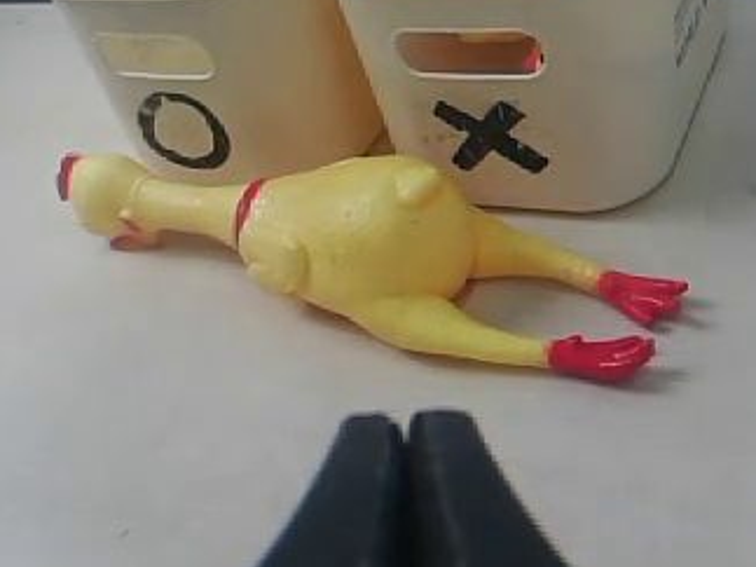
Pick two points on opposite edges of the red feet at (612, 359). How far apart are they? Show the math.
Real size ≈ 4.4 cm
Edges: (548, 359), (649, 359)
Size in pixels = 649 - 548 = 101 px
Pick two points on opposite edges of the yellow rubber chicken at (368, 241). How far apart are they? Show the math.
Real size ≈ 8.2 cm
Edges: (342, 315), (399, 156)
Size in pixels = √((399 - 342)² + (315 - 156)²) = 169 px
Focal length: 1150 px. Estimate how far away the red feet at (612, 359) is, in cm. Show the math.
Depth = focal length × real size / size in pixels = 1150 × 4.4 / 101 = 50.1 cm
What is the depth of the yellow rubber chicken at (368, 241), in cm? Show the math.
Depth = focal length × real size / size in pixels = 1150 × 8.2 / 169 = 55.8 cm
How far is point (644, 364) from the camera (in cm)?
51.2
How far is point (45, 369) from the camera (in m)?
0.615
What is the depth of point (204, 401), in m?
0.563
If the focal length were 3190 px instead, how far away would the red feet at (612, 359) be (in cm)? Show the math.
Depth = focal length × real size / size in pixels = 3190 × 4.4 / 101 = 139.0 cm
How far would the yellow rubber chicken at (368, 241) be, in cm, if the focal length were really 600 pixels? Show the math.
Depth = focal length × real size / size in pixels = 600 × 8.2 / 169 = 29.1 cm
